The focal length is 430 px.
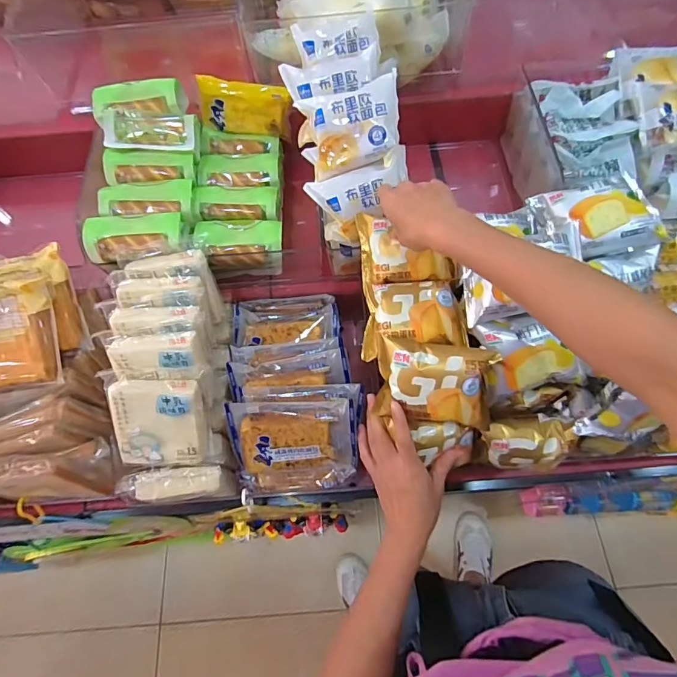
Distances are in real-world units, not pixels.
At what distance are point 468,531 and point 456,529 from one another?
0.06 metres

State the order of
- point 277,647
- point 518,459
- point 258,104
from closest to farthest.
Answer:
point 518,459, point 258,104, point 277,647

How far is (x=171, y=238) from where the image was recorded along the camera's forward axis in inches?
22.46

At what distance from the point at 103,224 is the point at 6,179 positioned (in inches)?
18.59

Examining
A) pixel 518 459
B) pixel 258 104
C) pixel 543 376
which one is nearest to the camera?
pixel 543 376

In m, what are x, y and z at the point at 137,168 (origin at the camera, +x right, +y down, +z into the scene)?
(-0.294, -0.252, 0.606)

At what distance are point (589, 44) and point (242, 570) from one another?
1495mm

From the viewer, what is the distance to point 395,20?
586mm

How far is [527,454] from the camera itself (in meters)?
0.52

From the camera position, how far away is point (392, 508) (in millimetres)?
519

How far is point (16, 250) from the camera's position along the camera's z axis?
0.75 meters

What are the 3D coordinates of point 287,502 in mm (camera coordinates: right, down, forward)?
(-73, 229, 653)

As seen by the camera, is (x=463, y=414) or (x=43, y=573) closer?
(x=463, y=414)

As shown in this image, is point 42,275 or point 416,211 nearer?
point 416,211

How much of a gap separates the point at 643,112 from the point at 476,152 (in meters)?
0.26

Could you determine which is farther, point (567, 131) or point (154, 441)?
point (567, 131)

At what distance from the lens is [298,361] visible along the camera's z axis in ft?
1.87

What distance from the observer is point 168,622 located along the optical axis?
125.9 cm

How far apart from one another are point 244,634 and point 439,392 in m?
1.17

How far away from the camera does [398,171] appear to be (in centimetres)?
54.4

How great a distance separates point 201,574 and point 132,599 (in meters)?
0.28

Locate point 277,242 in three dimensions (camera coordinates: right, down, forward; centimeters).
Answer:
(-8.8, -14.2, 60.8)

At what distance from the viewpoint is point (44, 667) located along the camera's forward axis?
1.32 m
